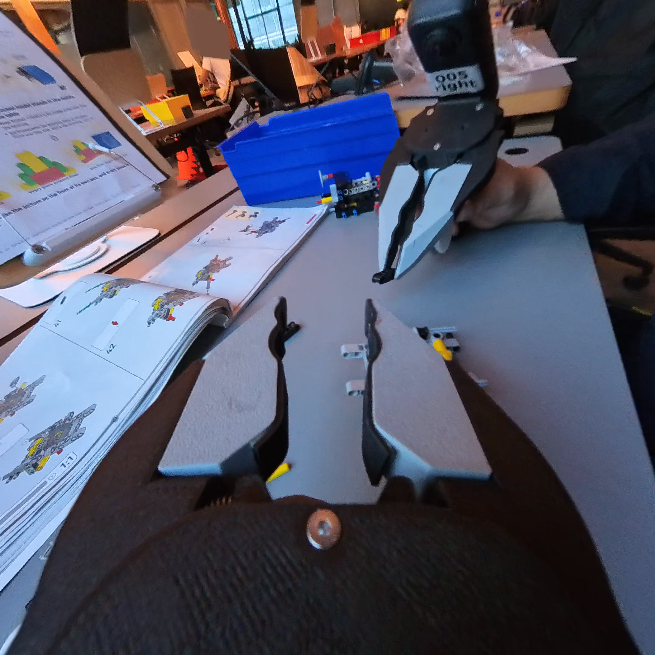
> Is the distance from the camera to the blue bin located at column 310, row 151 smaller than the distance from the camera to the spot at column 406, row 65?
Yep
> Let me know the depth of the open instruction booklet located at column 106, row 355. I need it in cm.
26.0 centimeters
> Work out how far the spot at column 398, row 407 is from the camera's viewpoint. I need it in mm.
77 millimeters
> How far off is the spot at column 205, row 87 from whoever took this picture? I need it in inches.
169.7 inches
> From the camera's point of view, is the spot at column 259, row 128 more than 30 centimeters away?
Yep
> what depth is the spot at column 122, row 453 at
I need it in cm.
6.6 centimeters
